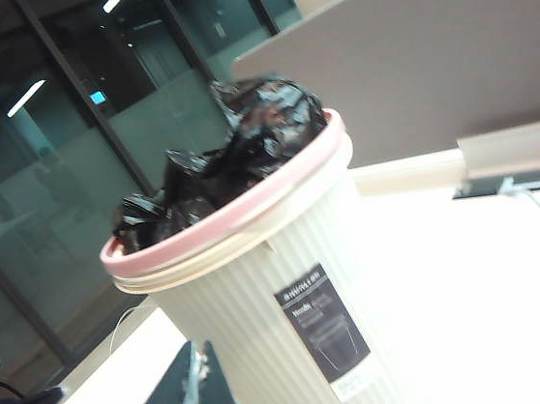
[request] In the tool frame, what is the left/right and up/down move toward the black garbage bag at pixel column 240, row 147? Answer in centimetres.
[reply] It's 0.7 centimetres to the right and 8.2 centimetres down.
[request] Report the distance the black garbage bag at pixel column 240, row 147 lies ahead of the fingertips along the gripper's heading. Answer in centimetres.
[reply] 24.0 centimetres in the pointing direction.
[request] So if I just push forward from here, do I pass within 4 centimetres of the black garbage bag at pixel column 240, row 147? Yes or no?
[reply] No
